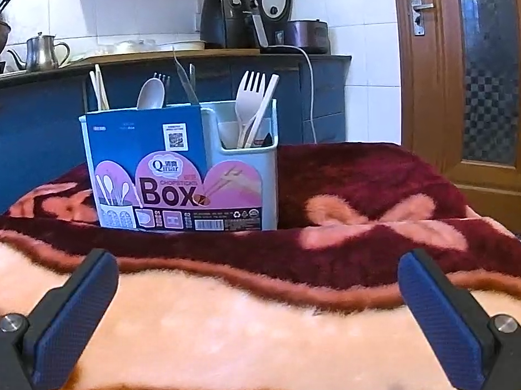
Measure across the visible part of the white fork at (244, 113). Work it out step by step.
Physical span ~ 7.0 cm
Edges: (238, 136), (256, 72)
Apparent span = sqrt((256 - 238)**2 + (136 - 72)**2) = 66 px
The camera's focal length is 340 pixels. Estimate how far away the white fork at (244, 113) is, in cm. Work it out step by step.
Distance = focal length * physical span / apparent span = 340 * 7.0 / 66 = 36.1 cm
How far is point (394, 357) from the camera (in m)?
0.139
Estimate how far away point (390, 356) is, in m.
0.140
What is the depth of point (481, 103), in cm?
119.6
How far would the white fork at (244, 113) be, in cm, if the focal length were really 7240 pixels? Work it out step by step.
Distance = focal length * physical span / apparent span = 7240 * 7.0 / 66 = 767.9 cm
